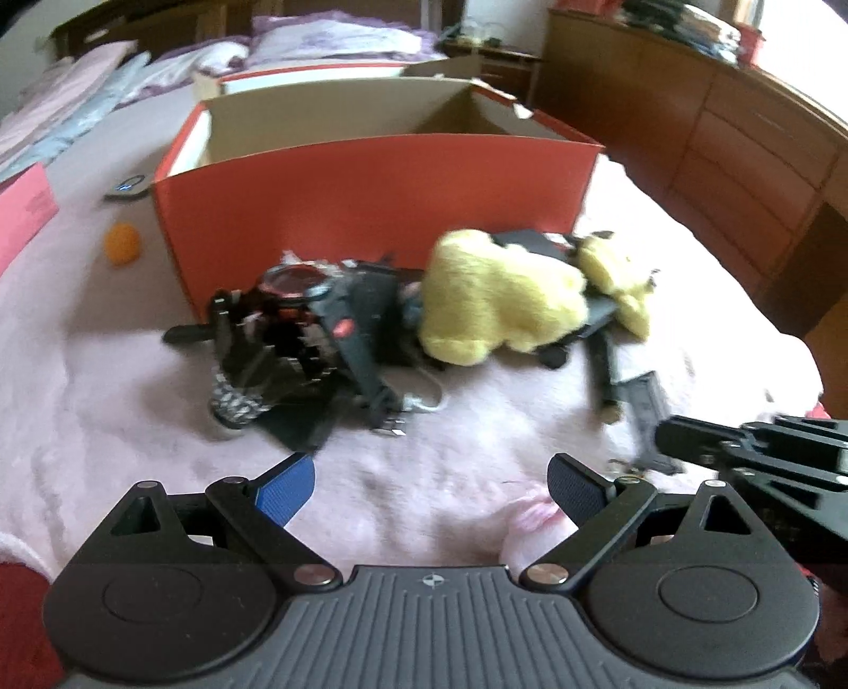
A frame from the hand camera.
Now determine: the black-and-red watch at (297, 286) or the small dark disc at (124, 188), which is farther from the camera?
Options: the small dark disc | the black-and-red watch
the small dark disc
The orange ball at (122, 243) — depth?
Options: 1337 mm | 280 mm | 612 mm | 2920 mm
280 mm
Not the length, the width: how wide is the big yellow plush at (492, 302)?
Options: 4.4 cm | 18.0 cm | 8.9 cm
8.9 cm
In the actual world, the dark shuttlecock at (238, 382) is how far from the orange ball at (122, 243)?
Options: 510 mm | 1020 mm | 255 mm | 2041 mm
255 mm
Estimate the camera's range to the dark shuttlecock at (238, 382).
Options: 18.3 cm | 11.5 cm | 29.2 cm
18.3 cm
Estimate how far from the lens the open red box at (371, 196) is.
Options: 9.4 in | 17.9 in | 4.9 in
9.4 in
